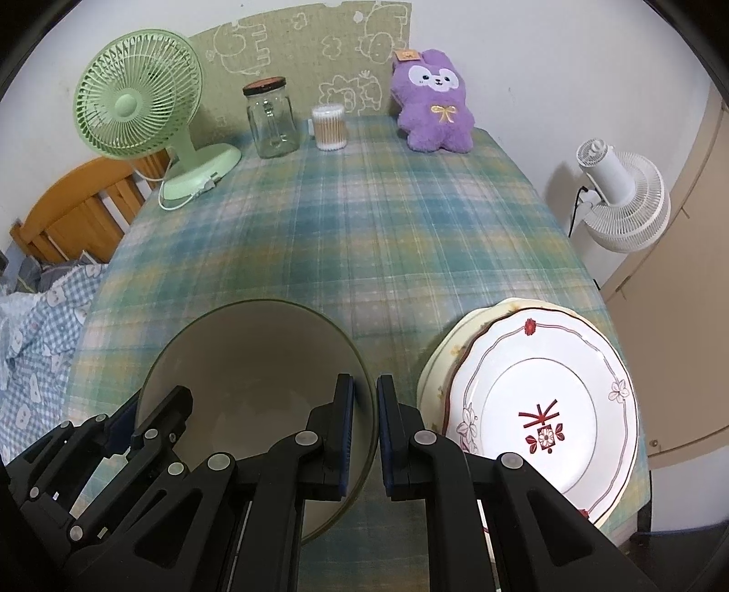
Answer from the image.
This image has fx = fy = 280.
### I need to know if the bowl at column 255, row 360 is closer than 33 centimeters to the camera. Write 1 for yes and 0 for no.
1

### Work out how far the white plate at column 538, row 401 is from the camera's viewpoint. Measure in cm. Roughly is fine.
18 centimeters

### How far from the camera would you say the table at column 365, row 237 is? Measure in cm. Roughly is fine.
30 centimeters

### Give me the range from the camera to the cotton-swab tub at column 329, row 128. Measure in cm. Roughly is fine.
38 centimeters

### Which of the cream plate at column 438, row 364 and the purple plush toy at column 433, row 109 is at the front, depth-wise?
the cream plate

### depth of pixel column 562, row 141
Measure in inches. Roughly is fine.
19 inches

